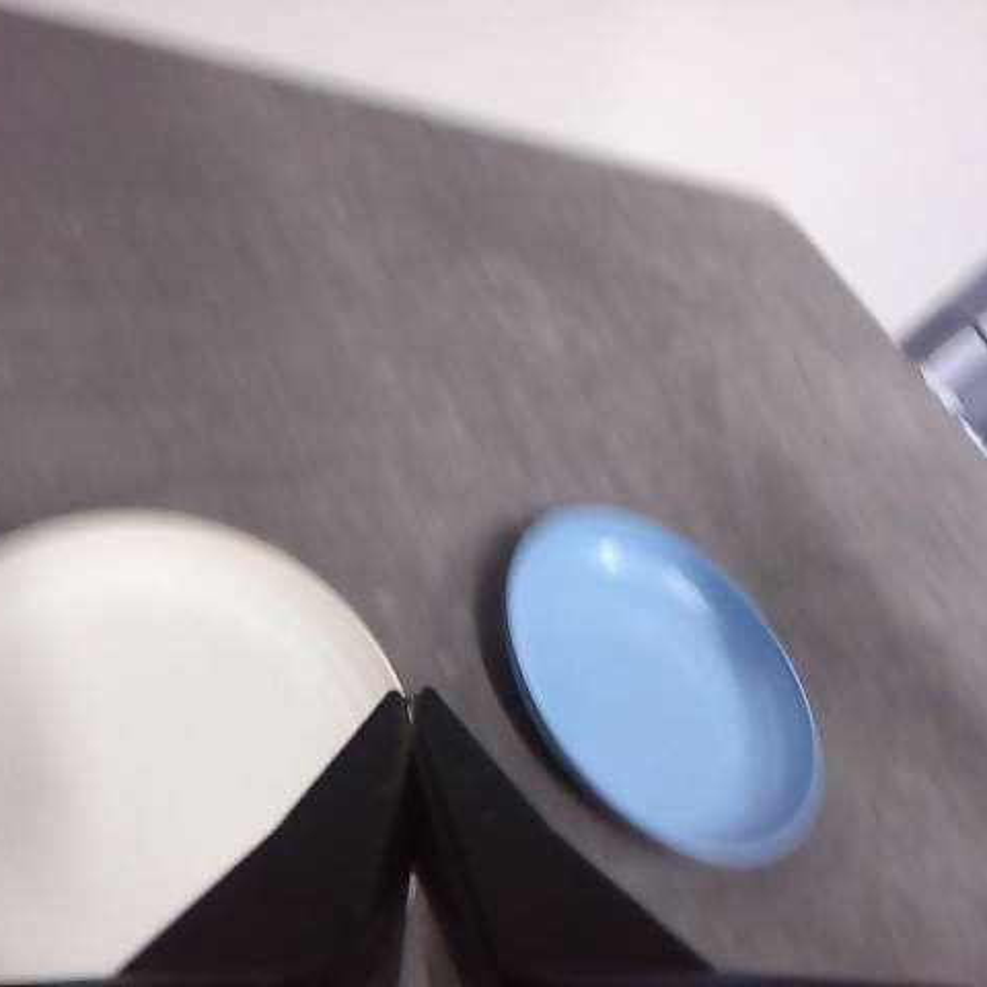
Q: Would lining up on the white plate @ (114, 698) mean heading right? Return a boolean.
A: false
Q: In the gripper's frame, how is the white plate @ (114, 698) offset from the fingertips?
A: left 11.6 cm, down 12.8 cm, forward 20.3 cm
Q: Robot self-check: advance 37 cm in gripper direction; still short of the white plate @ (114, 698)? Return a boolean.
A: false
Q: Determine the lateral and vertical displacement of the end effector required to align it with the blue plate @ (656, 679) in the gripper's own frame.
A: right 13.1 cm, down 20.2 cm
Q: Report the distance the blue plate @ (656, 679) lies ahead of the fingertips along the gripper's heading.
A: 33.7 cm
